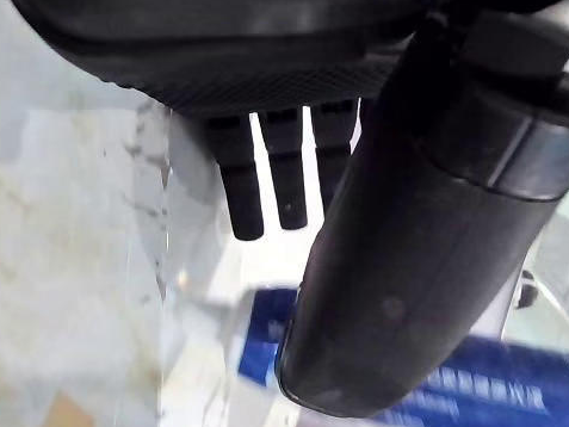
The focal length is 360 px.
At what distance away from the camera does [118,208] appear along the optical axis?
138 mm

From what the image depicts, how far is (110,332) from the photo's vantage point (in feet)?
0.50

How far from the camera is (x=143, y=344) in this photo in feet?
0.48

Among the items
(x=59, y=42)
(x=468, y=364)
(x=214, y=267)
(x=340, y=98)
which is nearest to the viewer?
(x=59, y=42)

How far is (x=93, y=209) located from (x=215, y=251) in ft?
0.17

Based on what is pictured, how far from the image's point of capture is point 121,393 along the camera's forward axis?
0.517 ft

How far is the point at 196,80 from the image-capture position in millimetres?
66

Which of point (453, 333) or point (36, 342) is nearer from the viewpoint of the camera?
point (453, 333)

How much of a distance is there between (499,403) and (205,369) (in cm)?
13.3

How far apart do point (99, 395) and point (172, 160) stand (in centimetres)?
11.0

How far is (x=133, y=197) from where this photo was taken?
0.14 meters

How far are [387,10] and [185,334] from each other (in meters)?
0.15

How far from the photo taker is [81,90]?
13.3cm

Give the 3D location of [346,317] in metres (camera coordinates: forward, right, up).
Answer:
(0.063, 0.011, -0.019)

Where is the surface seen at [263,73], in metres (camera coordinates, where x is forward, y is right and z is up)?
(0.065, -0.004, 0.025)

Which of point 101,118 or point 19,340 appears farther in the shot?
point 19,340

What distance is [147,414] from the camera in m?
0.16

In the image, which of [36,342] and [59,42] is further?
[36,342]

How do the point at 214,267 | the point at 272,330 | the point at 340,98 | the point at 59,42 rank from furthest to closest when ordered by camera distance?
1. the point at 214,267
2. the point at 272,330
3. the point at 340,98
4. the point at 59,42

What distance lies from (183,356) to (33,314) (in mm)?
65

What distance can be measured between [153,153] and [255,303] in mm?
67

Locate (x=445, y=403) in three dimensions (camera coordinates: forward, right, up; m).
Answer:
(0.114, 0.053, -0.063)

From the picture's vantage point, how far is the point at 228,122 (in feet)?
0.42
